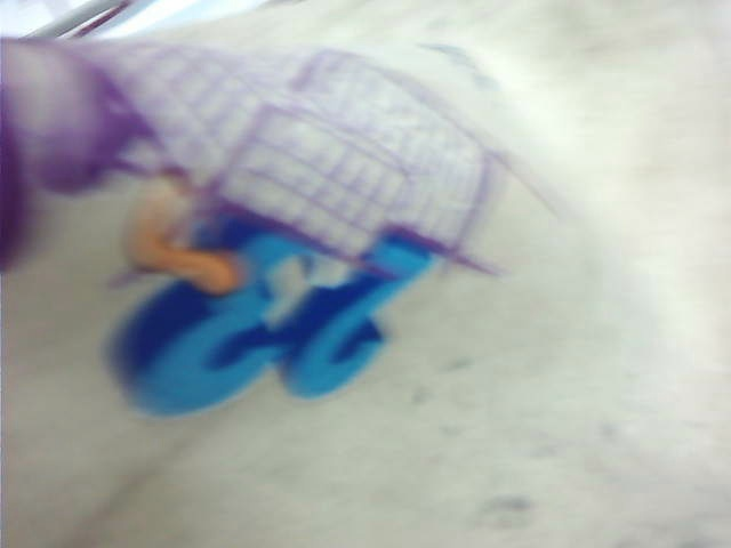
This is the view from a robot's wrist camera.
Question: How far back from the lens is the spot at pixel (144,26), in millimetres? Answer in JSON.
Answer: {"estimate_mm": 271}

